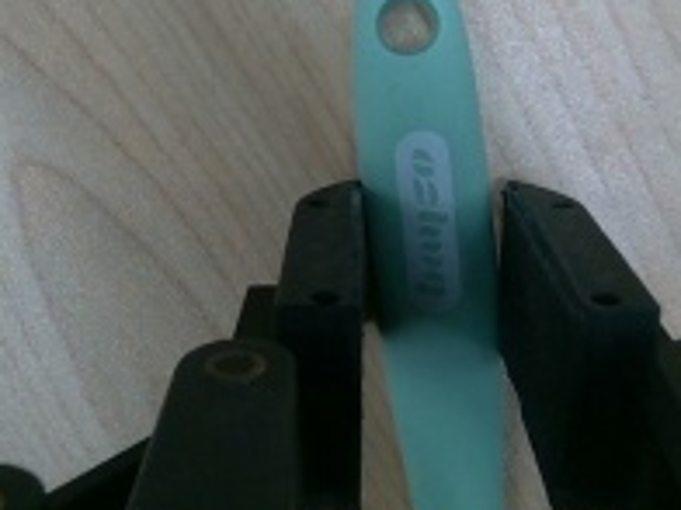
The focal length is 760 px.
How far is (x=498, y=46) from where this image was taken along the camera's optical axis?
10.2 centimetres

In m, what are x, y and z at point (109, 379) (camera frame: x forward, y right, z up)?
(0.117, -0.035, -0.019)

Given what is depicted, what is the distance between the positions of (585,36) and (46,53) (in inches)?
2.95

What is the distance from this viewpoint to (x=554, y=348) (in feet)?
0.248

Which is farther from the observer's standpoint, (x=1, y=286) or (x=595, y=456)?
(x=1, y=286)

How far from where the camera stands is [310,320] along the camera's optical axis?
7.1 centimetres

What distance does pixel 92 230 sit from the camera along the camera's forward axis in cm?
11.1

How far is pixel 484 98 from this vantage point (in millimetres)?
104

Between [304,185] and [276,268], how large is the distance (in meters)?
0.013

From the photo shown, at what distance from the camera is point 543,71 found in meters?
0.102

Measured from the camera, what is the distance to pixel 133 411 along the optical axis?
0.118 meters

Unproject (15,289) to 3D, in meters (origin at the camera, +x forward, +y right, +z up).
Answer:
(0.114, -0.048, -0.005)

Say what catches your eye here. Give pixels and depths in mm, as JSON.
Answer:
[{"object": "teal utensil handle", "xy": [425, 154], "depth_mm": 86}]

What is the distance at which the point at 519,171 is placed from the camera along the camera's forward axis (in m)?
0.104

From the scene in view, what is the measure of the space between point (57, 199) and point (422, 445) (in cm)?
6.2

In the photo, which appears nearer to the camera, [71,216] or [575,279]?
[575,279]

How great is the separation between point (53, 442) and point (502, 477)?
0.069m

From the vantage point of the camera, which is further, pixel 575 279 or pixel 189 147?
pixel 189 147
